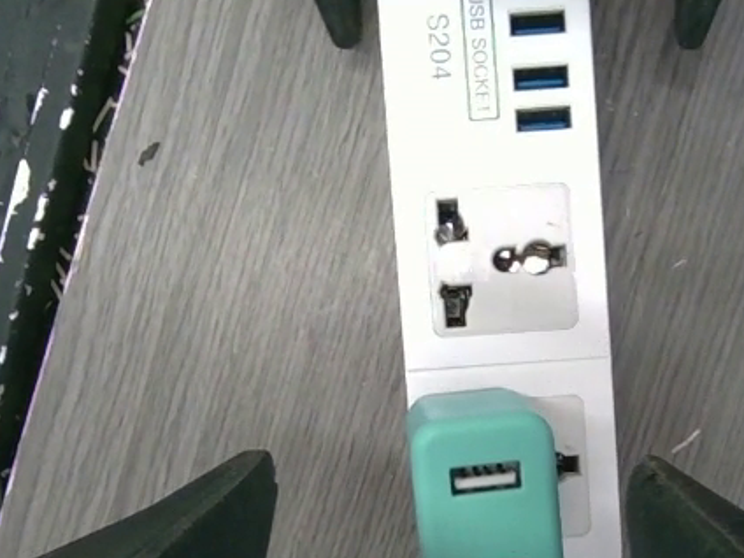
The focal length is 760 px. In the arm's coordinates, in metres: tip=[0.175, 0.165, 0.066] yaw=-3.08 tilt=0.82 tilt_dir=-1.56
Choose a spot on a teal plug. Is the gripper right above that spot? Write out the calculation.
Teal plug: pixel (481, 441)
Going straight down, the gripper lands at: (443, 471)
Error right in the picture ≈ 0.006 m
Error up in the picture ≈ 0.009 m
Picture right, in the arm's axes = (cos(yaw), sin(yaw)) = (cos(-3.08), sin(-3.08)) = (-0.998, -0.062)
Picture up, in the arm's axes = (-sin(yaw), cos(yaw)) = (0.062, -0.998)
Move = error right × picture right + error up × picture up = 0.006 × (-0.998, -0.062) + 0.009 × (0.062, -0.998) = (-0.005, -0.009) m
Target = tip + move = (0.175, 0.165) + (-0.005, -0.009) = (0.170, 0.156) m
Distance to move = √((-0.005)² + (-0.009)²) = 0.010 m
Lined up (within 0.02 m)? 0.010 < 0.02, so yes
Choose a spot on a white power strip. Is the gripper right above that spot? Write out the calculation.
White power strip: pixel (486, 20)
Going straight down, the gripper lands at: (443, 471)
Error right in the picture ≈ 0.011 m
Error up in the picture ≈ 0.099 m
Picture right, in the arm's axes = (cos(yaw), sin(yaw)) = (cos(-3.08), sin(-3.08)) = (-0.998, -0.062)
Picture up, in the arm's axes = (-sin(yaw), cos(yaw)) = (0.062, -0.998)
Move = error right × picture right + error up × picture up = 0.011 × (-0.998, -0.062) + 0.099 × (0.062, -0.998) = (-0.005, -0.099) m
Target = tip + move = (0.175, 0.165) + (-0.005, -0.099) = (0.170, 0.066) m
Distance to move = √((-0.005)² + (-0.099)²) = 0.099 m
Lined up (within 0.02 m)? 0.099 ≥ 0.02, so no
